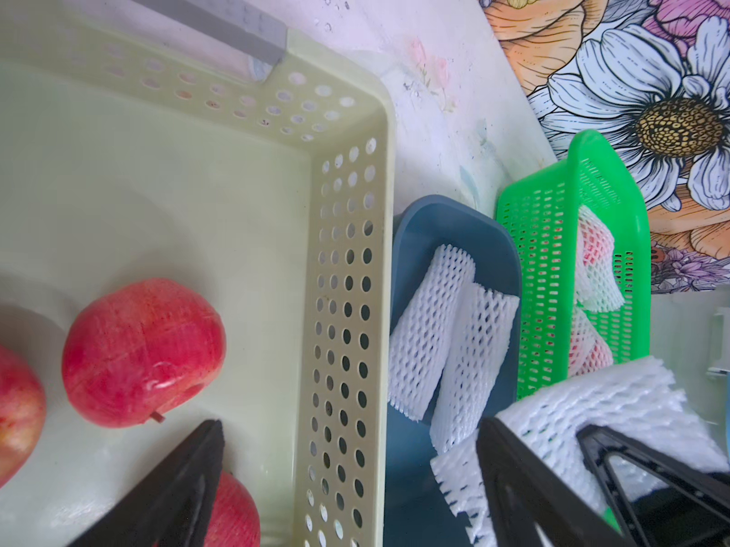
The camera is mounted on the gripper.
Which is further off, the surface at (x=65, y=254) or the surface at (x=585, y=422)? surface at (x=585, y=422)
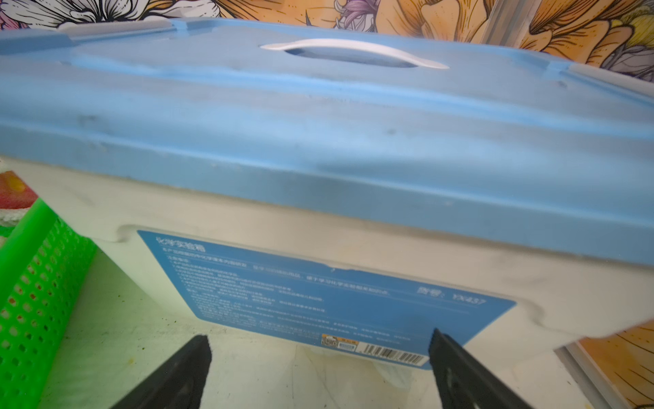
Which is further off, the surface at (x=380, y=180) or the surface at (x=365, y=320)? surface at (x=365, y=320)
